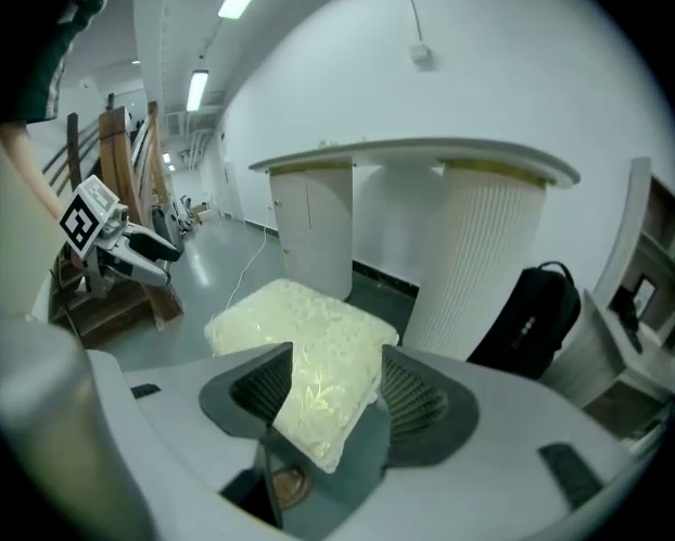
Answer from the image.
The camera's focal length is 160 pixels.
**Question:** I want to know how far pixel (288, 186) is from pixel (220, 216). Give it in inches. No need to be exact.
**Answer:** 184 in

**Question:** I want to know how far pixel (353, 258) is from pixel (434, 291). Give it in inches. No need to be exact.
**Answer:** 32 in

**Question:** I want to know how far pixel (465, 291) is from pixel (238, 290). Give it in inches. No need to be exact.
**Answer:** 52 in

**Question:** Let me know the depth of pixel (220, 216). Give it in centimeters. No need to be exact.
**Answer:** 389 cm

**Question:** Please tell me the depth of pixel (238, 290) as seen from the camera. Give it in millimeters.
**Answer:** 1131 mm

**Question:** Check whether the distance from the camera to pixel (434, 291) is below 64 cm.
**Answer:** yes

